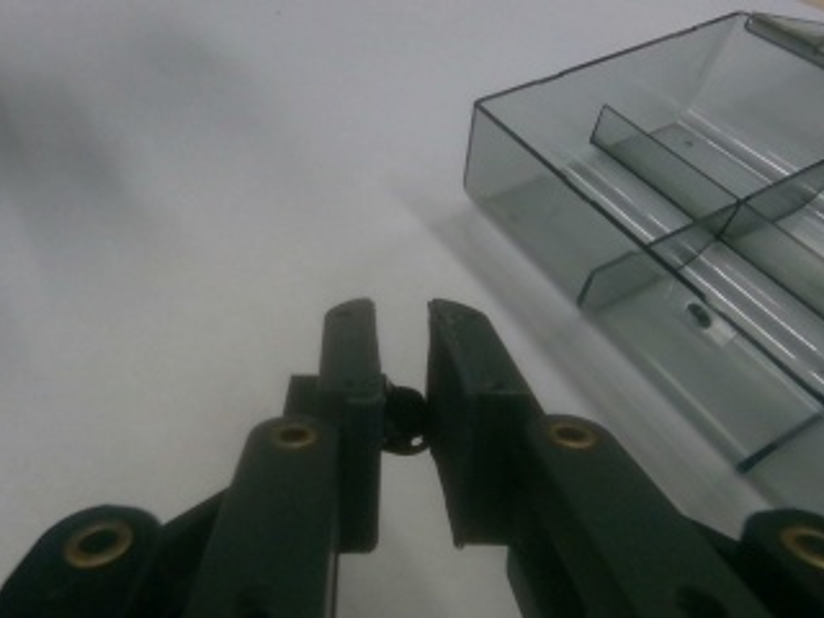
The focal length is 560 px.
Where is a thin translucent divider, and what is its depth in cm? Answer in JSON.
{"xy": [632, 148], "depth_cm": 20.3}
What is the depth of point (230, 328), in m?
0.18
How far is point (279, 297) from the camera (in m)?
0.19
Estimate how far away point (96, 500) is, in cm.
14.8
